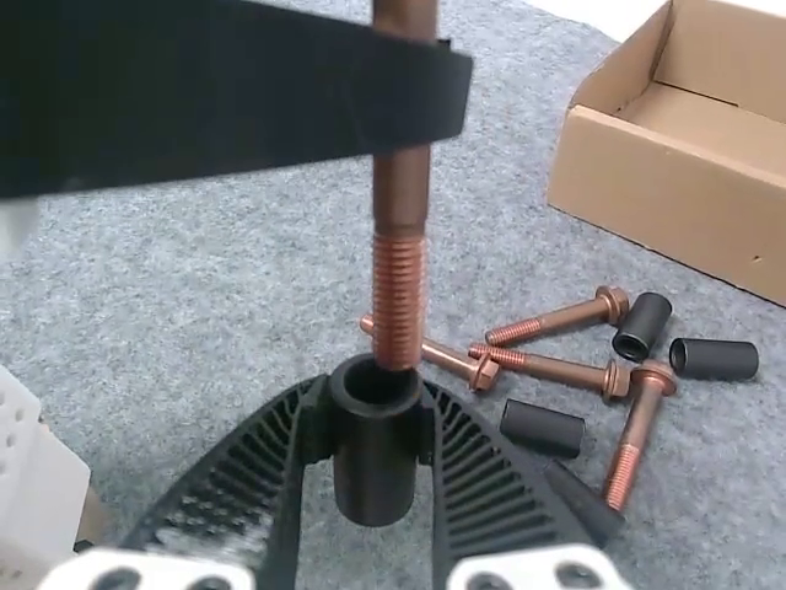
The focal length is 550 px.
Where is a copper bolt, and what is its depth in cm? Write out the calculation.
Location: (609, 306)
Edge pixels: (499, 327), (628, 301)
Size in pixels = √((628 − 499)² + (327 − 301)²) = 132 px
Real size ≈ 6.6 cm
Distance = focal length × real size / size in pixels = 550 × 6.6 / 132 = 27.5 cm
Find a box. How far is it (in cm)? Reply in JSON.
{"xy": [669, 160], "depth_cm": 27.4}
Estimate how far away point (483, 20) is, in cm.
50.8
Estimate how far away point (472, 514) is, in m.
0.088
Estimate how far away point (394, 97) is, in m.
0.092
